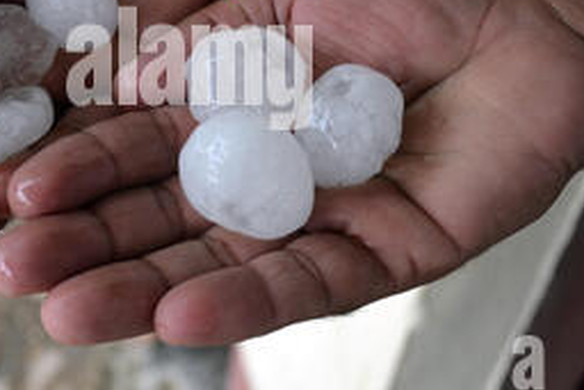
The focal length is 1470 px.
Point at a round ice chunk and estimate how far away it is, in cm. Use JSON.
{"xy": [247, 176], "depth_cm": 40.1}
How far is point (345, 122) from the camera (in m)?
0.420
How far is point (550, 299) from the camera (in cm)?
55.9
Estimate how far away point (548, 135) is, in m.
0.402
